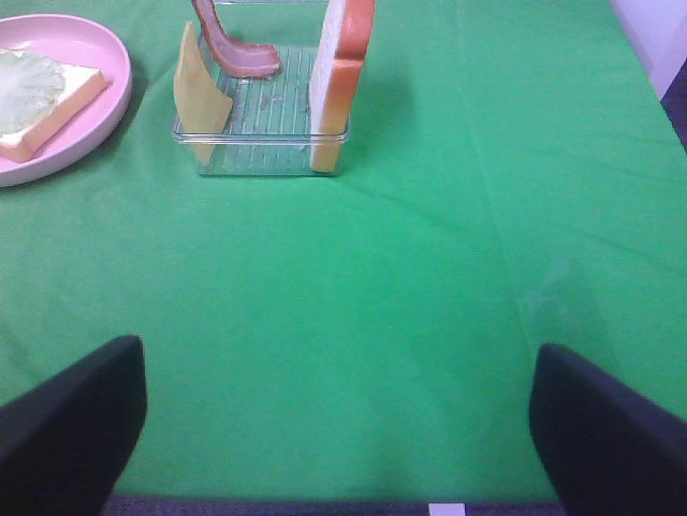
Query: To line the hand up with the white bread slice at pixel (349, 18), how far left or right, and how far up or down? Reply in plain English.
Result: The alignment correction needed for the white bread slice at pixel (349, 18) in the gripper frame is 0.9 cm to the right and 8.0 cm up.
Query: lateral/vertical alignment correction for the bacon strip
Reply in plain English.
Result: The alignment correction needed for the bacon strip in the gripper frame is 8.6 cm to the left and 4.9 cm up.
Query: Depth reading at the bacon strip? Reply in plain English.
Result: The estimated depth of the bacon strip from the camera is 50.7 cm.
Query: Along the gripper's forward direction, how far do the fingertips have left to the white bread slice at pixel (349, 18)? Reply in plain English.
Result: The gripper's remaining advance to be level with the white bread slice at pixel (349, 18) is 26.7 cm.
